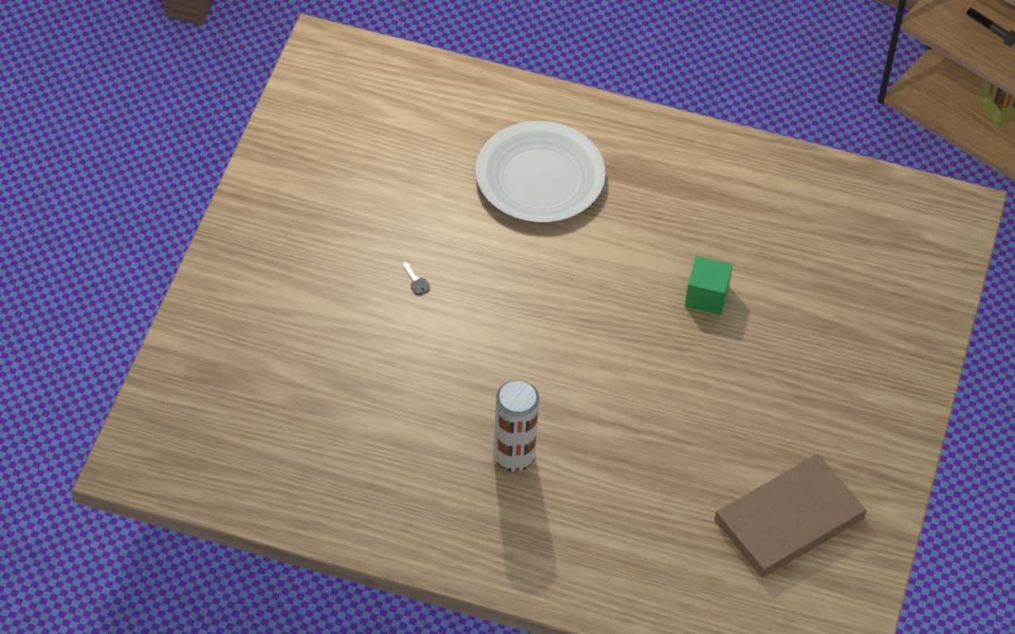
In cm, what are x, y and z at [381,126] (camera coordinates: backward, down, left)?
(-370.3, -26.1, 17.3)

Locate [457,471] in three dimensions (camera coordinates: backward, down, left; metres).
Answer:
(-3.378, 0.193, 0.062)

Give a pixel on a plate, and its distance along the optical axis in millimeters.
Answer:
(540, 171), 3660 millimeters

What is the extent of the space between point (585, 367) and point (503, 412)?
0.756 ft

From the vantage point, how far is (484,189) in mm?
3622

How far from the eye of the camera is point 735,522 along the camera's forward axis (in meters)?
3.321

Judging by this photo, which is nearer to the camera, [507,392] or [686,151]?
[507,392]

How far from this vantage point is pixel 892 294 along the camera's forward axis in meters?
3.561

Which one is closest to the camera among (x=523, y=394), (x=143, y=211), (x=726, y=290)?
(x=523, y=394)

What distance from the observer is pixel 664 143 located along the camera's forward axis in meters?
3.700

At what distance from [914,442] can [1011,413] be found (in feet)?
3.974

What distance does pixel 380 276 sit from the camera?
3.553 m

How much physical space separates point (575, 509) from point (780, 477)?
25.9 cm

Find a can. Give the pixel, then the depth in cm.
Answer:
[515,425], 329.1 cm

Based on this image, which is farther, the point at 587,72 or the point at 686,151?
the point at 587,72

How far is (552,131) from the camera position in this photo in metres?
3.688

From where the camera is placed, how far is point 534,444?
10.984 ft

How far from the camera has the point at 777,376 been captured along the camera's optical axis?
136.93 inches

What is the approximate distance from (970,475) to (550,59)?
1.139 metres
